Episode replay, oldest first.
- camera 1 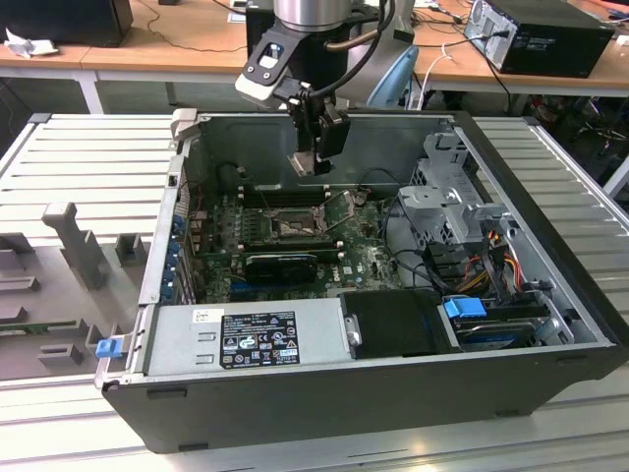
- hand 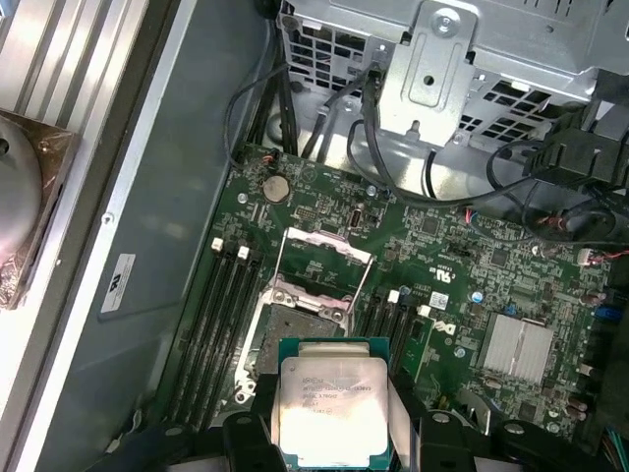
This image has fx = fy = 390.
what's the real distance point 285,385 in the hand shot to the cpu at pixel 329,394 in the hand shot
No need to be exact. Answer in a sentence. The Euclidean distance from point 285,385 in the hand shot to the cpu at pixel 329,394 in the hand shot measures 2 centimetres.
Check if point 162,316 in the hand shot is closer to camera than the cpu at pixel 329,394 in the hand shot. no
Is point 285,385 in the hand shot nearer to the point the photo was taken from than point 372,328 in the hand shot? yes
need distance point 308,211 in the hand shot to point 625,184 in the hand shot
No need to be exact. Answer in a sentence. Between point 308,211 in the hand shot and point 625,184 in the hand shot, the distance is 20 centimetres.
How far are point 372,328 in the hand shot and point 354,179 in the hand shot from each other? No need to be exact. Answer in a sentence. Point 372,328 in the hand shot and point 354,179 in the hand shot sit about 12 centimetres from each other.
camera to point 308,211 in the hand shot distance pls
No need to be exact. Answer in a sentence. Relative to the camera, point 308,211 in the hand shot sits at a depth of 30 centimetres.
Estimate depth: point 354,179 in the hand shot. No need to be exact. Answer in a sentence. The z-distance from the camera to point 354,179 in the hand shot is 31 centimetres.
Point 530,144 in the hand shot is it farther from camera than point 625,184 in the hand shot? yes
